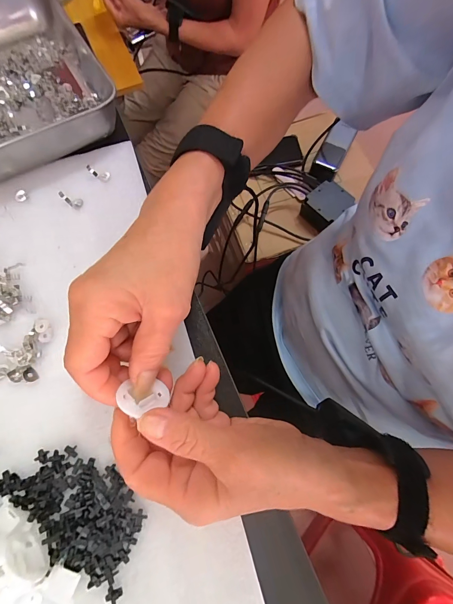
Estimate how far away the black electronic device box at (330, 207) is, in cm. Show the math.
Edges: (305, 221), (343, 188)
Real span ≈ 9.8 cm
Apparent span = √((343 − 305)² + (221 − 188)²) = 50 px
Focal length ≈ 300 px
Depth = focal length × real span / apparent span = 300 × 9.8 / 50 = 58.8 cm
